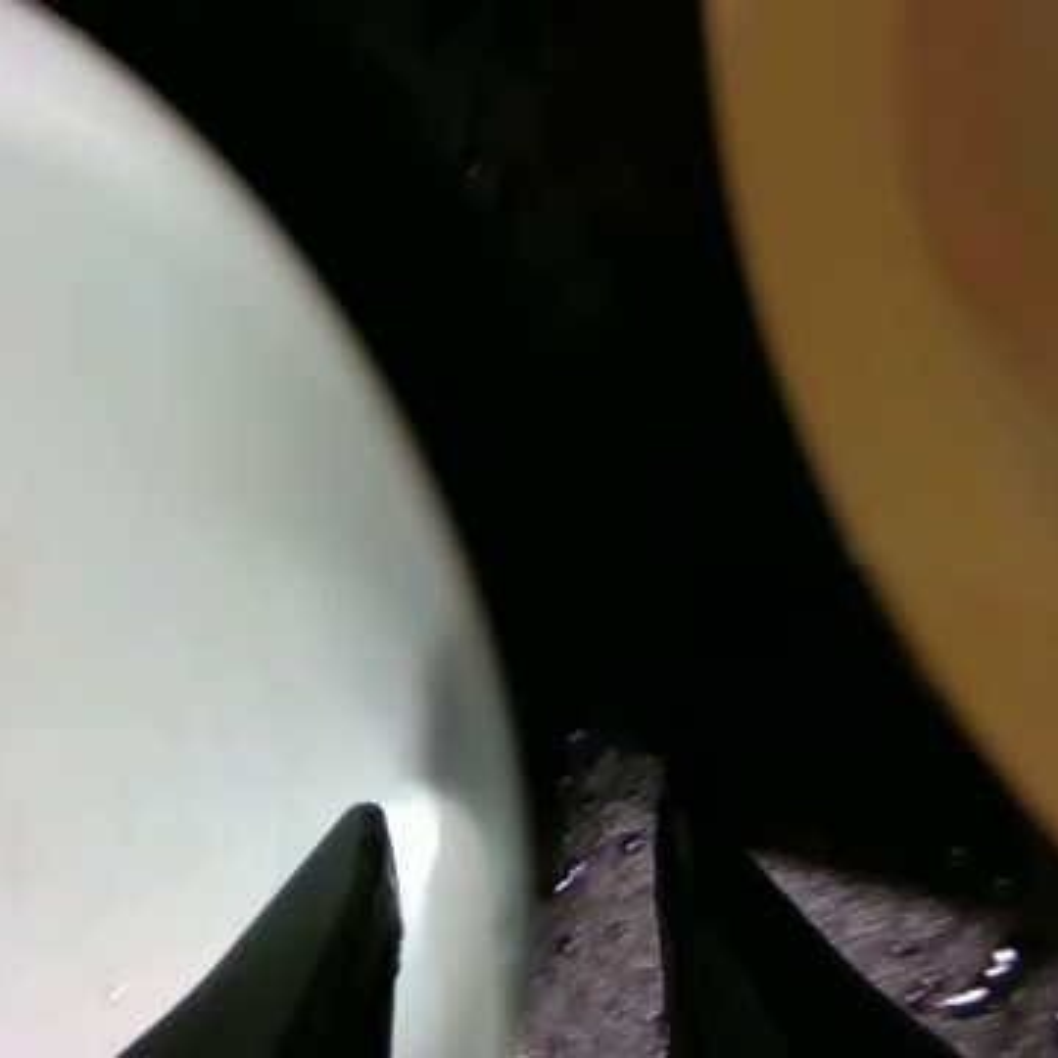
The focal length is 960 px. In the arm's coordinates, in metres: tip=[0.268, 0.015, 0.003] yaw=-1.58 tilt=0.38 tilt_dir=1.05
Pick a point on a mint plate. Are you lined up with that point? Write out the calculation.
Mint plate: at (7, 442)
Where the gripper would land: (521, 830)
Gap right in the picture ≈ -0.060 m
Gap up in the picture ≈ 0.039 m
Picture right, in the arm's axes = (cos(yaw), sin(yaw)) = (cos(-1.58), sin(-1.58)) = (-0.009, -1.000)
Picture up, in the arm's axes = (-sin(yaw), cos(yaw)) = (1.000, -0.009)
Move = gap right × picture right + gap up × picture up = -0.060 × (-0.009, -1.000) + 0.039 × (1.000, -0.009) = (0.040, 0.060) m
Goal = tip + move = (0.268, 0.015) + (0.040, 0.060) = (0.308, 0.075) m
Length of the move = √(0.040² + 0.060²) = 0.072 m
Lined up (within 0.02 m)? 0.072 ≥ 0.02, so no
